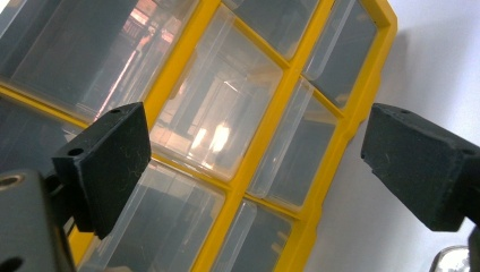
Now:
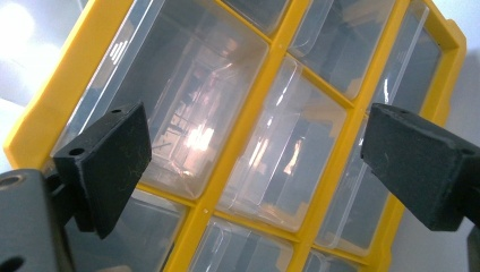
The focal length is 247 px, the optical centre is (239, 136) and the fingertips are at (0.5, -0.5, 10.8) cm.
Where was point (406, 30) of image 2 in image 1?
[342, 1]
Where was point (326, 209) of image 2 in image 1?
[259, 161]
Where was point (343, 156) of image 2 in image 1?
[277, 113]
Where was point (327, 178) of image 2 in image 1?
[261, 133]
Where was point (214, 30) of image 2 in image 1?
out of view
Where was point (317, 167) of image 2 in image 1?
[252, 122]
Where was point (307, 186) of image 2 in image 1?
[242, 141]
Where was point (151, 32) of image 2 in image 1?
out of view
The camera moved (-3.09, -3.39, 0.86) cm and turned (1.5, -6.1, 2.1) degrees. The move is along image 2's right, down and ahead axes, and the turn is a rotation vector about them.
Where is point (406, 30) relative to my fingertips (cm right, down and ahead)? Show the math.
Same point in image 1: (342, 1)
Lens distortion: small
Without the rotation = (342, 1) rotated by (-1.5, 6.1, -2.1) degrees = (367, -2)
Disparity in x = 367 - 406 = -39 px
Pixels from centre = 367 - 239 = 128 px
Depth = (focal length * move right - pixels from centre * move ahead) / disparity = (247 * (-3.09) - 128 * 0.86) / (-39) = (-763.23 - 110.08) / (-39) = -873.31 / (-39) = 22.4 cm
Right of the camera ≈ 15.4 cm
Down from the camera ≈ -9.7 cm
Offset = (right, down, depth) - fingertips = (15.4, -9.7, 22.4) - (0.5, -0.5, 10.8) = (14.9, -9.2, 11.6) cm
Between the fingers? no
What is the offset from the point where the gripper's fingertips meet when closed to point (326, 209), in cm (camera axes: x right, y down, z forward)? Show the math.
Same point in image 1: (259, 161)
Lens distortion: small
Without the rotation = (259, 161) rotated by (-1.5, 6.1, -2.1) degrees = (287, 167)
Disparity in y = 167 - 209 = -42 px
Pixels from centre = 167 - 136 = 31 px
Depth = (focal length * move down - pixels from centre * move ahead) / disparity = (247 * (-3.39) - 31 * 0.86) / (-42) = (-837.33 - 26.66) / (-42) = -863.99 / (-42) = 20.6 cm
Right of the camera = (x - centre x) * depth / focal length = (326 - 239) * 20.6 / 247 = 7.3 cm
Down from the camera = (y - centre y) * depth / focal length = (209 - 136) * 20.6 / 247 = 6.1 cm
Offset = (right, down, depth) - fingertips = (7.3, 6.1, 20.6) - (0.5, -0.5, 10.8) = (6.8, 6.6, 9.8) cm
Between the fingers? no
